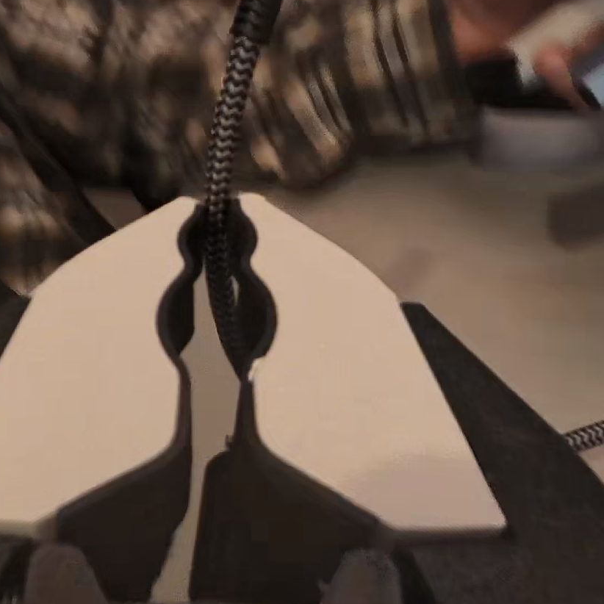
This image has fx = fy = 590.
distant one of the spot at pixel <346, 443>, the spot at pixel <456, 117> = spot at pixel <456, 117>
nearest pick (the spot at pixel <101, 221>, the spot at pixel <398, 456>) = spot at pixel <398, 456>
true distance the spot at pixel <459, 421> to the spot at pixel <346, 443> (cm) = 1.6
the spot at pixel <76, 535> camera depth (cm) = 6.4
camera distance the spot at pixel <51, 167> minus the spot at pixel <459, 421> (cm) = 30.4
straight-line distance the spot at pixel <398, 456> to the spot at pixel <51, 167> (cm) = 38.0
